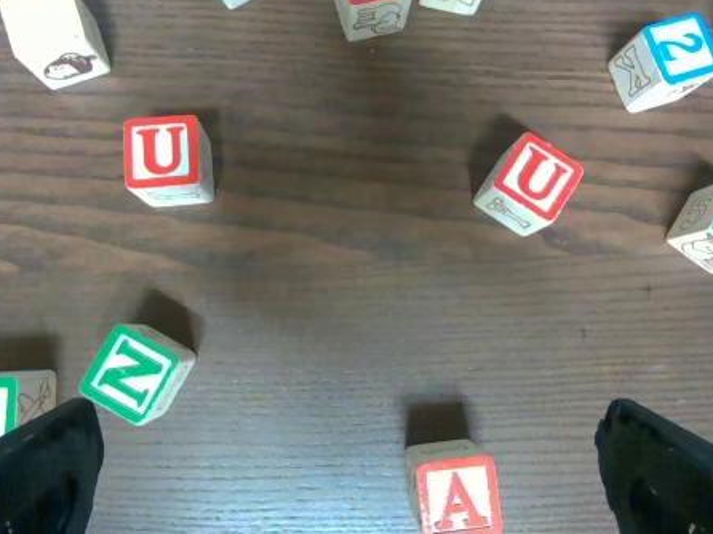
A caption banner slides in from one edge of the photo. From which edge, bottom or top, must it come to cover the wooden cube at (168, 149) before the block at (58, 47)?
bottom
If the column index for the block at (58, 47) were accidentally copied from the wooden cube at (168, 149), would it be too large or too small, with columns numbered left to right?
too large
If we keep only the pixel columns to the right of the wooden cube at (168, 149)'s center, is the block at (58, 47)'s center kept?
no
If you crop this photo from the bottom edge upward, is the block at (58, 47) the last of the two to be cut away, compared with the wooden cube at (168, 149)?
yes
